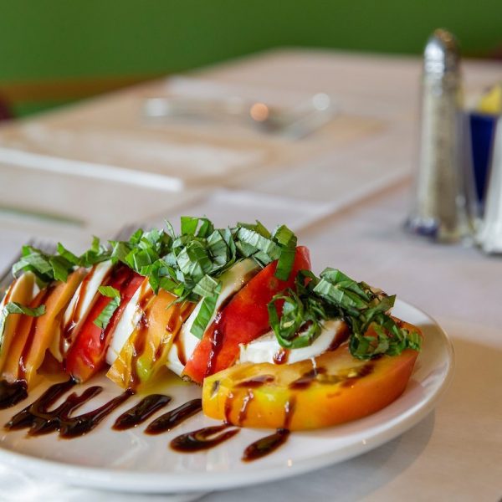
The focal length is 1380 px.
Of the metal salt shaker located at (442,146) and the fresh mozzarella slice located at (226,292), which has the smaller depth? The fresh mozzarella slice.
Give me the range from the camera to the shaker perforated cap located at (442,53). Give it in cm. Approximately 74.6 cm.
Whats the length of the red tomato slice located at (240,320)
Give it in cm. Approximately 6.7 cm.
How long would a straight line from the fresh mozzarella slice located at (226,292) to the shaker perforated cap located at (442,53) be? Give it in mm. Approximately 269 mm.
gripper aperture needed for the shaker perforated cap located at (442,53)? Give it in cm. Approximately 2.0 cm.
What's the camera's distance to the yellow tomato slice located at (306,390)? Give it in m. Approximately 0.503 m.
